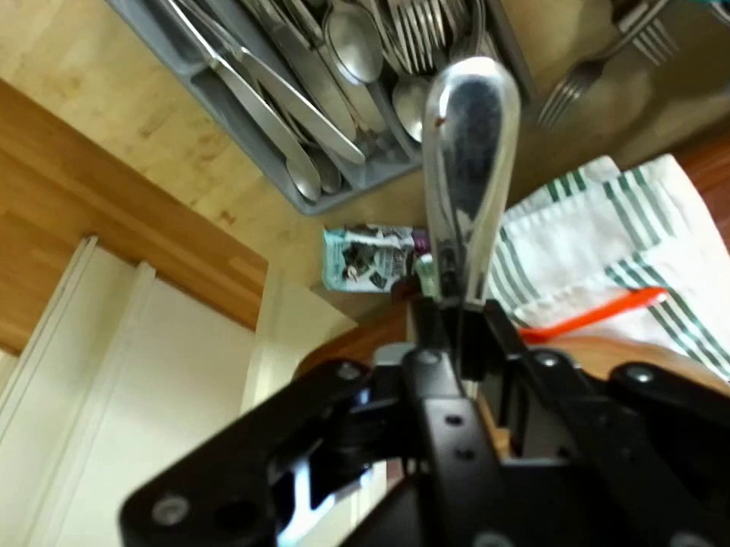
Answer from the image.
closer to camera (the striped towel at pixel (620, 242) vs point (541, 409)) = Point (541, 409)
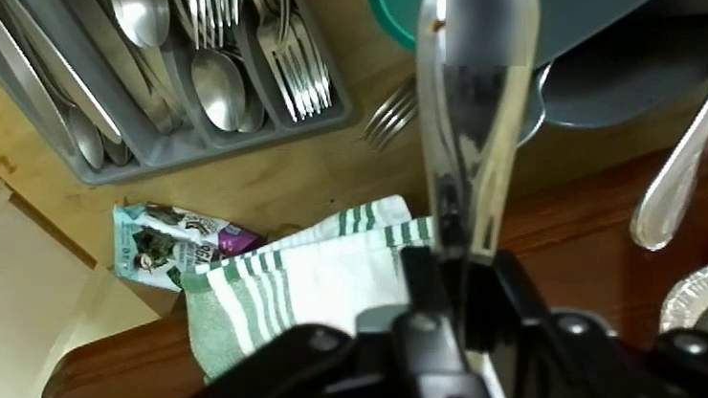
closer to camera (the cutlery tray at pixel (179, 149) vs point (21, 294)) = The cutlery tray at pixel (179, 149)
